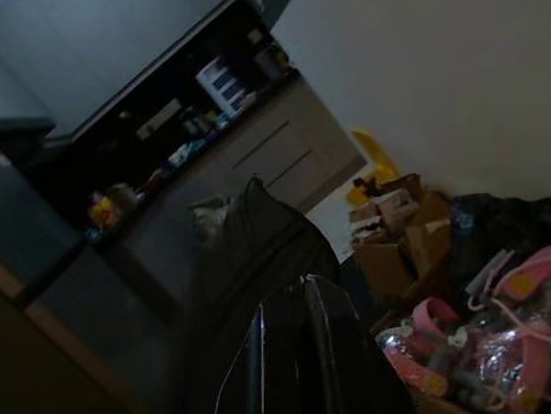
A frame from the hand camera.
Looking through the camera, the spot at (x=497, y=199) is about 36.2 inches away.
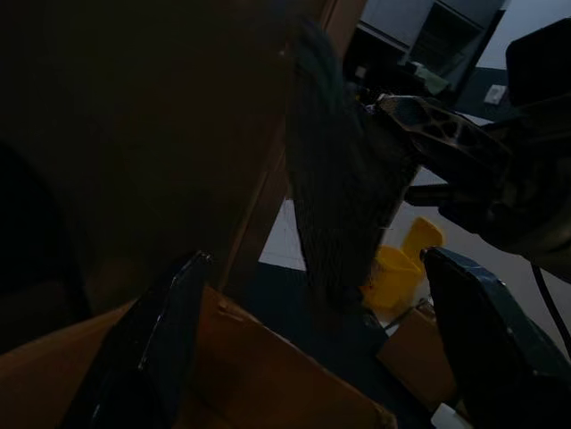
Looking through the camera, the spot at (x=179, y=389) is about 3.3 inches away.
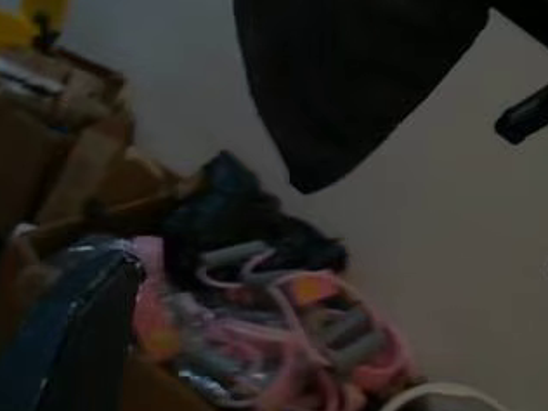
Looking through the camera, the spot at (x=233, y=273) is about 37.0 inches away.
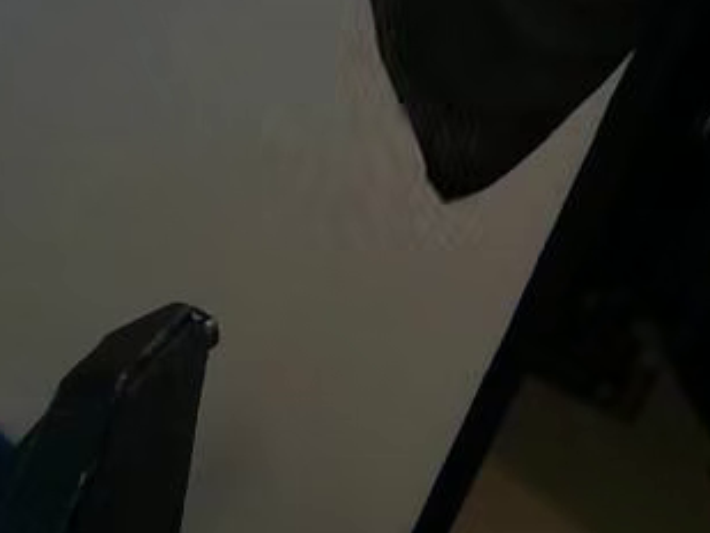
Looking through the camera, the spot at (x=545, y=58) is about 8.2 inches away.
